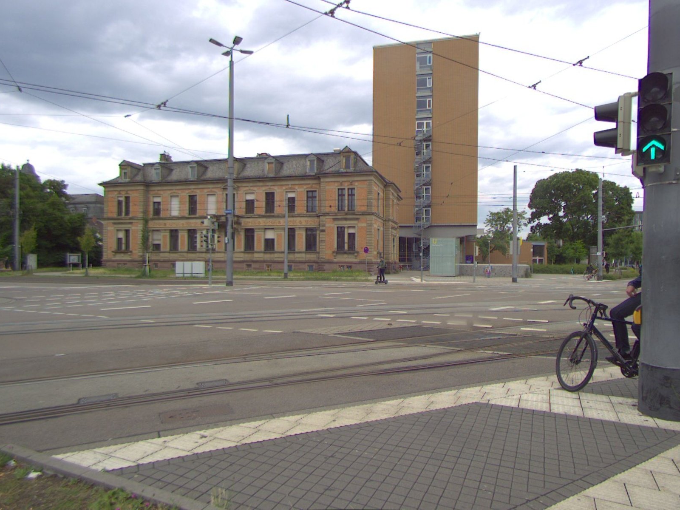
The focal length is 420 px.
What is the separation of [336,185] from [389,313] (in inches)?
1427

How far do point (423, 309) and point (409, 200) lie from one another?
6085 cm

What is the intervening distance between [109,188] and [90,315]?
50.8 metres

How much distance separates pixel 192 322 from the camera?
976cm

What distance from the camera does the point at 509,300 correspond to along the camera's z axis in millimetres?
15148

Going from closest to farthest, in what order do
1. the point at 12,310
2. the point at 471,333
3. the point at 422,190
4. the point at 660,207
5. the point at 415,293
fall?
the point at 660,207 < the point at 471,333 < the point at 12,310 < the point at 415,293 < the point at 422,190

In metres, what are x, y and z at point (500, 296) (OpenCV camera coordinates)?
(6.54, 1.63, 16.76)

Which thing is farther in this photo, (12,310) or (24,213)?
(24,213)

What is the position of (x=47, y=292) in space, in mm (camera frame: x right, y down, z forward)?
(-12692, 1561, 18678)

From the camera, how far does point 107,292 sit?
1791cm

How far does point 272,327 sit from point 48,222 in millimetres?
60224

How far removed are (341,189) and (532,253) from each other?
42.1 metres

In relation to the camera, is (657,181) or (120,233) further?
(120,233)

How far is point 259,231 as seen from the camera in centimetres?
4989

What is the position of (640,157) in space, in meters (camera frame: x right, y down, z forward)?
(2.84, -0.88, 3.86)

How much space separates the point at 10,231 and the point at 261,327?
60878 millimetres

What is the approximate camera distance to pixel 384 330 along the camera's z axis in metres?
8.74

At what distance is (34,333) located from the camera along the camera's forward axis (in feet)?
27.1

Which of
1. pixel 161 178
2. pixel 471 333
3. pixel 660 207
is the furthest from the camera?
pixel 161 178

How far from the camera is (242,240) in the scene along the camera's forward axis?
50.7 meters

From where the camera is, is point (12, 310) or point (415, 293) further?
point (415, 293)

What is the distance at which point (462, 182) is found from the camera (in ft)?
228

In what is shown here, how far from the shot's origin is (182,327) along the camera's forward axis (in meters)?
8.91
